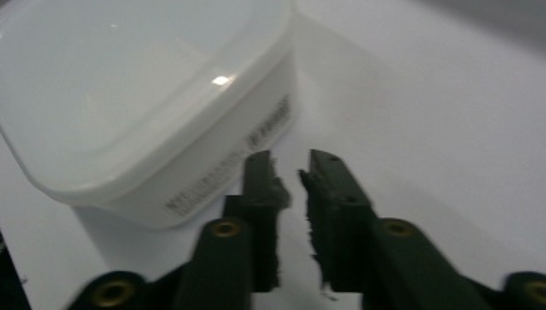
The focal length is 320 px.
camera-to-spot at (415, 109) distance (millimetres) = 162
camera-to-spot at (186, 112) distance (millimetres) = 104
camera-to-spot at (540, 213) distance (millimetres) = 132
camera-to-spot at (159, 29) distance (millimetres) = 123
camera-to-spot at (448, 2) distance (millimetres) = 187
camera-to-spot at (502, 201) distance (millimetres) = 136
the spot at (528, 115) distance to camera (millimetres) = 151
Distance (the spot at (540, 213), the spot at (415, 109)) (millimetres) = 66
